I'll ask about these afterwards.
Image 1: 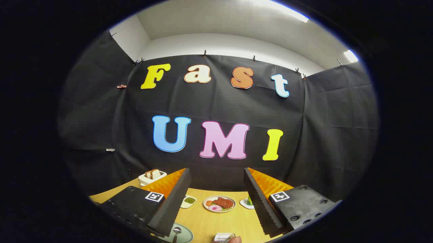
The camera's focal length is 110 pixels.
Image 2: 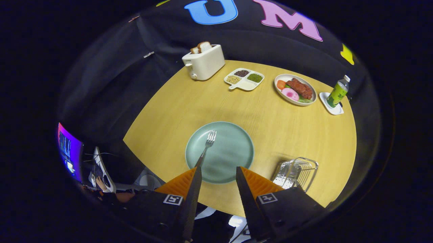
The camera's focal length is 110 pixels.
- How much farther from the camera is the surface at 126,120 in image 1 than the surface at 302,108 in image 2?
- 458 mm
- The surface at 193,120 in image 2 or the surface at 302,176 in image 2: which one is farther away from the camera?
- The surface at 193,120 in image 2
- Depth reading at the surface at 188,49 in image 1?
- Around 841 mm
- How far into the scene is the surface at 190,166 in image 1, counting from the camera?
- Around 786 mm
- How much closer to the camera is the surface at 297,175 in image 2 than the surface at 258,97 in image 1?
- 579 mm
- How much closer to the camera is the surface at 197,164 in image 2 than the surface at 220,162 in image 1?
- 501 mm
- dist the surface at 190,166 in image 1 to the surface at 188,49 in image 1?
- Around 1262 mm
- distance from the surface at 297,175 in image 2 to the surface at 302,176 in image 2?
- Around 19 mm
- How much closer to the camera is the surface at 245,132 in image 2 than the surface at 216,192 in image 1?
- 375 mm
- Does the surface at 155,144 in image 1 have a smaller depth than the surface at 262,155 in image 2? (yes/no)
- No
